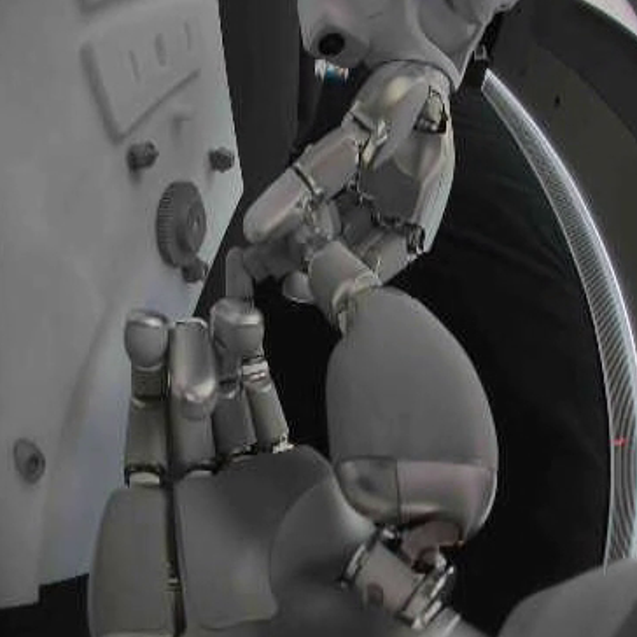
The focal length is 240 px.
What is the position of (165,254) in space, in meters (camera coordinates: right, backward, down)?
(-0.120, -0.158, -0.040)

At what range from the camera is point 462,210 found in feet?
2.98

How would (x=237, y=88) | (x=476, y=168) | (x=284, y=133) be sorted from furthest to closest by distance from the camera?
(x=476, y=168) > (x=284, y=133) > (x=237, y=88)

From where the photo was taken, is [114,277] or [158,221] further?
[158,221]

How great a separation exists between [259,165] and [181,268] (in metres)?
0.26

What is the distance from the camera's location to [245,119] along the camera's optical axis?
271 mm

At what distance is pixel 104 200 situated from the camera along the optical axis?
91mm

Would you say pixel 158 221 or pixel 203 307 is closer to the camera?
pixel 158 221

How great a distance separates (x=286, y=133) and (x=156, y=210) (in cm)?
49.1

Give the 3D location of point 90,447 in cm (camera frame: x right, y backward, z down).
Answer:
(-14.2, -9.6, 6.8)

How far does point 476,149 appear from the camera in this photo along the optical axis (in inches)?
43.90

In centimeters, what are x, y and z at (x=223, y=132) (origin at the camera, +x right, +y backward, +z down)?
(-10.1, -21.3, -16.4)

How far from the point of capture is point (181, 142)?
0.494 feet

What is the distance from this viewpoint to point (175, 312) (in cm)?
19.2

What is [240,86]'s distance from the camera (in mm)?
232

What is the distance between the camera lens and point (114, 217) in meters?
0.10

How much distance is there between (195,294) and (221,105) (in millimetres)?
167

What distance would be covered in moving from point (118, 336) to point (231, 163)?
0.17 m

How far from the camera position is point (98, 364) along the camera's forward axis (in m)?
0.10

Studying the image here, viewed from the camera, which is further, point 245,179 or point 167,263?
point 245,179

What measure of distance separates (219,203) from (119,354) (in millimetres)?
176

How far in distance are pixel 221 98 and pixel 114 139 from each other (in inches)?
5.82

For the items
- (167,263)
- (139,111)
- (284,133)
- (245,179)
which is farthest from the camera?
(284,133)
